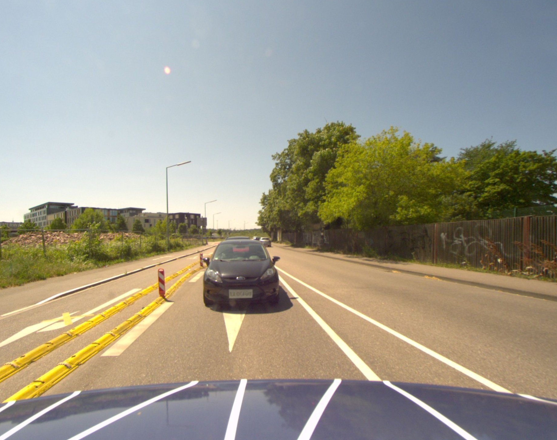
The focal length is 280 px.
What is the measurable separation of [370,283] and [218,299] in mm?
6670

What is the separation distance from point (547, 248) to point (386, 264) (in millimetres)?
6966

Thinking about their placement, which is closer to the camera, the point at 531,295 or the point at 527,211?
the point at 531,295

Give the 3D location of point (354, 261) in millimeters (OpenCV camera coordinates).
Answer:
(4592, 2604, 17937)

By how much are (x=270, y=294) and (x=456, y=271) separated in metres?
10.6

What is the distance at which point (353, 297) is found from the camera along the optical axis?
7.63 m

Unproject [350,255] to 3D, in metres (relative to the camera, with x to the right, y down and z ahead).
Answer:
(5.37, 2.76, 22.02)

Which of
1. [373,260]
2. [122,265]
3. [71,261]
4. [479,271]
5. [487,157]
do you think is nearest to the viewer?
[479,271]

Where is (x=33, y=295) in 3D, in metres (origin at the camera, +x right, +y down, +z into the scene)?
(-7.16, 2.18, 7.12)

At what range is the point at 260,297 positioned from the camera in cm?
540

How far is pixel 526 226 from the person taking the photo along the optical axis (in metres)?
10.7

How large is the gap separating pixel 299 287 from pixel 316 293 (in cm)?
86

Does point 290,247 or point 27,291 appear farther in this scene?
point 290,247

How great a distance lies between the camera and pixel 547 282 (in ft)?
31.5

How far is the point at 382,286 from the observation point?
970 centimetres

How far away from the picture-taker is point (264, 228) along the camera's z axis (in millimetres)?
71559

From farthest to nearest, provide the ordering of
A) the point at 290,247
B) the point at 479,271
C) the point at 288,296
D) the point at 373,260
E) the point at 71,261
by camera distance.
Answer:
the point at 290,247
the point at 373,260
the point at 71,261
the point at 479,271
the point at 288,296

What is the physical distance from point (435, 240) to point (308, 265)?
6.38 m

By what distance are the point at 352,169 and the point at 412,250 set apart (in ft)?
19.5

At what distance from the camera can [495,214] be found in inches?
2123

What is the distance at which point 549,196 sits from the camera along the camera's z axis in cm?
5139

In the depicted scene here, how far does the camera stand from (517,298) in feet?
26.9

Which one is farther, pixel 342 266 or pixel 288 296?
pixel 342 266
